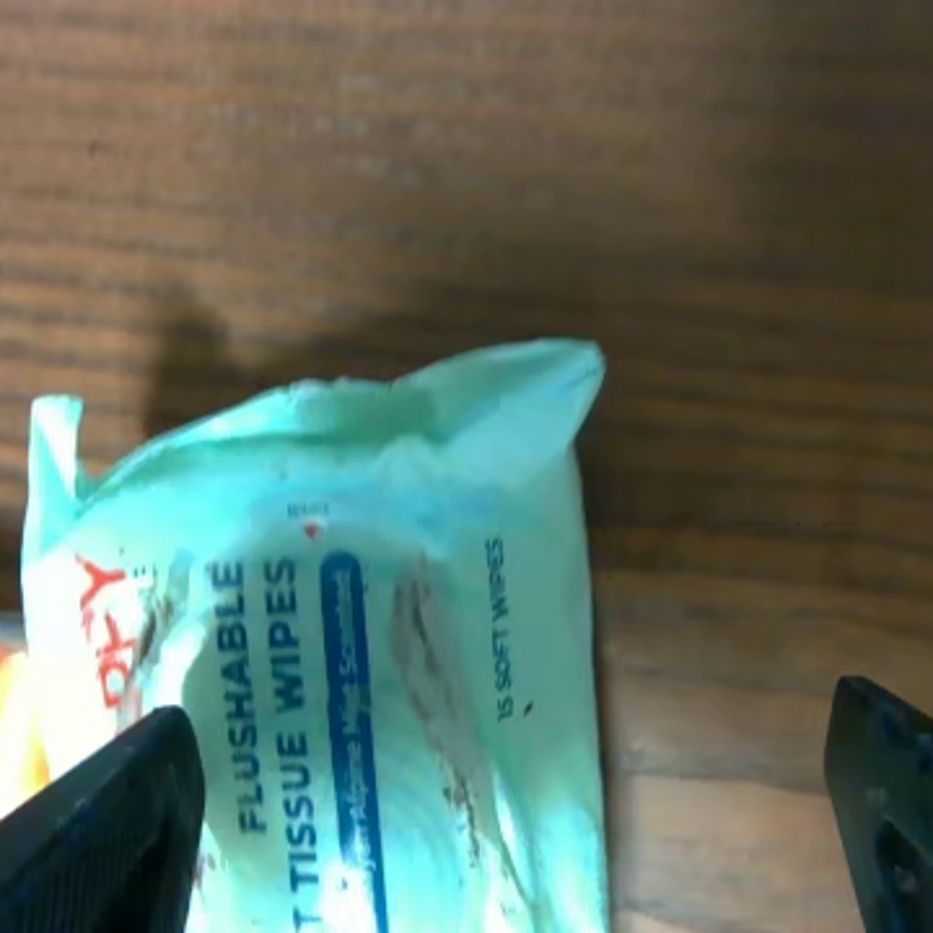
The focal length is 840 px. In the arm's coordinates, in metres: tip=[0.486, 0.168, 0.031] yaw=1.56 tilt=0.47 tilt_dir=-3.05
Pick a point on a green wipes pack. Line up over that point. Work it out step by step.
Green wipes pack: pixel (307, 579)
Going straight down, the gripper lands at: (492, 764)
Gap right in the picture ≈ -0.020 m
Gap up in the picture ≈ 0.022 m
Picture right, in the arm's axes = (cos(yaw), sin(yaw)) = (cos(1.56), sin(1.56)) = (0.011, 1.000)
Picture up, in the arm's axes = (-sin(yaw), cos(yaw)) = (-1.000, 0.011)
Move = gap right * picture right + gap up * picture up = -0.020 * (0.011, 1.000) + 0.022 * (-1.000, 0.011) = (-0.022, -0.020) m
Goal = tip + move = (0.486, 0.168) + (-0.022, -0.020) = (0.464, 0.148) m
Distance to move = sqrt((-0.022)^2 + (-0.020)^2) = 0.030 m
Lined up before moving (within 0.02 m)? 0.030 >= 0.02, so no
